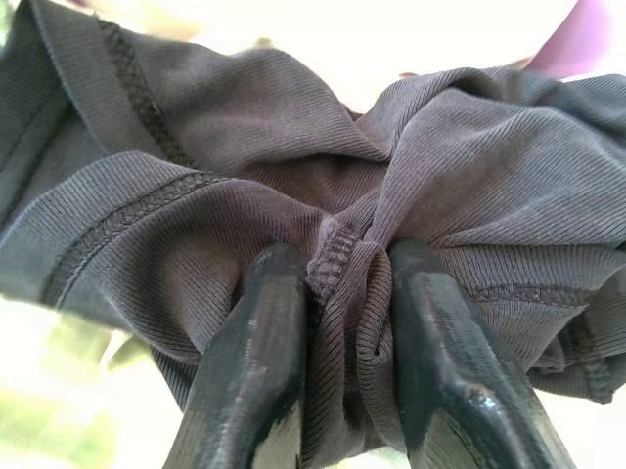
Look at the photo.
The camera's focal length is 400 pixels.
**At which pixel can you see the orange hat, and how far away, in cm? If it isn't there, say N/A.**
N/A

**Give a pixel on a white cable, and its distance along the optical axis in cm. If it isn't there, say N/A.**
N/A

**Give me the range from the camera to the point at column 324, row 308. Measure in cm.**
Approx. 7.1 cm

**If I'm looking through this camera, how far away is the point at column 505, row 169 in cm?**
Approx. 10.2 cm

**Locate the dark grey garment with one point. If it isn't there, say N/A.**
column 292, row 147

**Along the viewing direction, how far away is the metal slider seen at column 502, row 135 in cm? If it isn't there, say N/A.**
N/A

